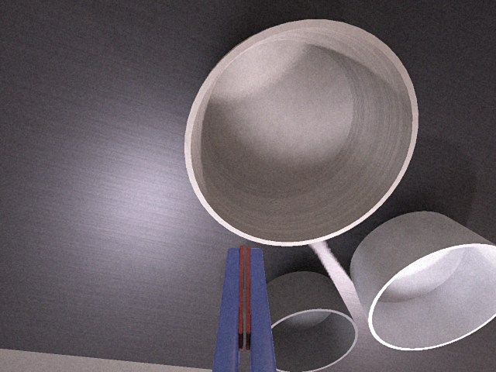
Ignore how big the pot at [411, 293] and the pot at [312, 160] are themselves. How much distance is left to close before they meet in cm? 6.2 cm
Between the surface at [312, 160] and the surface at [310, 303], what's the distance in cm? 10.7 cm
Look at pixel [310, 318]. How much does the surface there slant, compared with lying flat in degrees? 0 degrees
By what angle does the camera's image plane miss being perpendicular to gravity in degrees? 29 degrees
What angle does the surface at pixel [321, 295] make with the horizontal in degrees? 88 degrees
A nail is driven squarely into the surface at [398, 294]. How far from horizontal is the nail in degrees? 90 degrees
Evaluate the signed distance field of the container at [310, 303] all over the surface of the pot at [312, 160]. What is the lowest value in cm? 7.7 cm
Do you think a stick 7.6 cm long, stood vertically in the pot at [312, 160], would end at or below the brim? No
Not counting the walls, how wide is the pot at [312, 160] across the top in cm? 10.3 cm
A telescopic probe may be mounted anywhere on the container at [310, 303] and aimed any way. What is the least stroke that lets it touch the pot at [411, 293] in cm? 0.9 cm
